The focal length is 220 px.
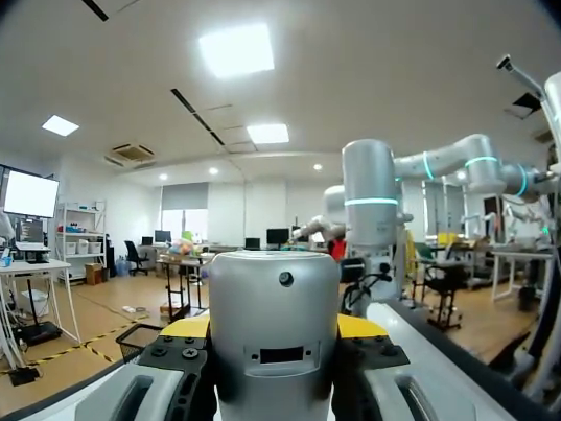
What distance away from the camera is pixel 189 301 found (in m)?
2.615

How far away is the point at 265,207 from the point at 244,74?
129.47 inches

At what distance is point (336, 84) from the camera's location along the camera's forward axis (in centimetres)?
214.7

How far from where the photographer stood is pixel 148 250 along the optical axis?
4659mm

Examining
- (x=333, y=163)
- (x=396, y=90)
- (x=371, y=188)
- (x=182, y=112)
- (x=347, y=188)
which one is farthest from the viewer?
(x=333, y=163)

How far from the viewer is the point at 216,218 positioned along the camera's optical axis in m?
5.014

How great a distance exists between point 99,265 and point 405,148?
251.61 inches

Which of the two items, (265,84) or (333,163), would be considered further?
(333,163)

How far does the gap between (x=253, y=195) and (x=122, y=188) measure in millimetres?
3264

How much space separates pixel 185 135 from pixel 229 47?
2071 millimetres

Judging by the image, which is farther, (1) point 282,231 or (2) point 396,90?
(1) point 282,231

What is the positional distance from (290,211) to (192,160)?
94.36 inches

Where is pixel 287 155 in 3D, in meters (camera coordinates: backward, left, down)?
(-4.138, -0.141, -1.059)

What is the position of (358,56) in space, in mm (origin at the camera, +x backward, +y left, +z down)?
(-1664, -755, -1497)

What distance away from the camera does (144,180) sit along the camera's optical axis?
4.803 meters

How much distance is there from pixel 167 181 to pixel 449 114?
595.4 centimetres

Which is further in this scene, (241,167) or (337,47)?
(241,167)

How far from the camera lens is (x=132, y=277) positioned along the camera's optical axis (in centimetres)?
402.0

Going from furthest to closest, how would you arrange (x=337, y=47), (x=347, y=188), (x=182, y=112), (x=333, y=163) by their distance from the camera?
(x=333, y=163) > (x=182, y=112) > (x=337, y=47) > (x=347, y=188)

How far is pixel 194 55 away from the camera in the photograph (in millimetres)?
1578

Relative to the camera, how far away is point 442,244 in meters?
3.630

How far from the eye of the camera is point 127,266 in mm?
4230

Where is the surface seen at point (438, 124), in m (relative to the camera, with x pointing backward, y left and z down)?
(-2.628, -2.463, -1.379)
